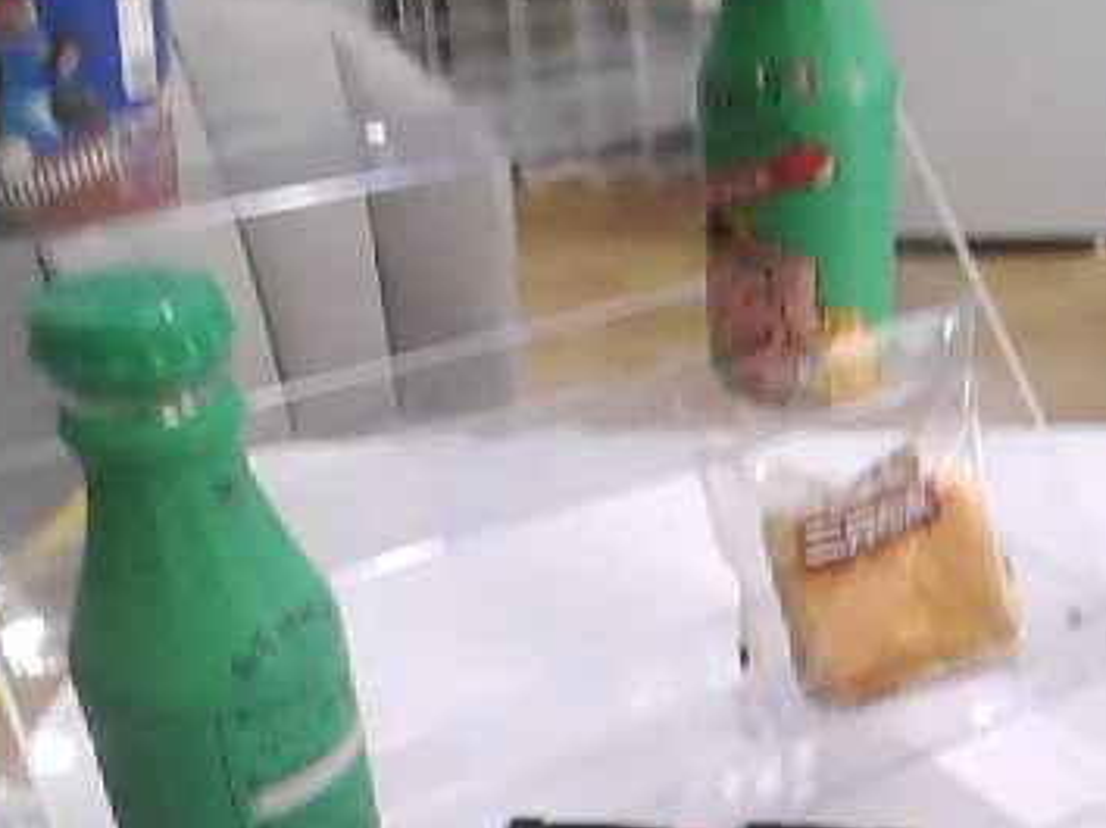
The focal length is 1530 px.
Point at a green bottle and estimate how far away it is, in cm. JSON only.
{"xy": [210, 663], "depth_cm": 35.9}
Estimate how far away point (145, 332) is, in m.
0.32
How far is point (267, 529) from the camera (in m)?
0.37
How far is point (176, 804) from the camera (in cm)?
37.6
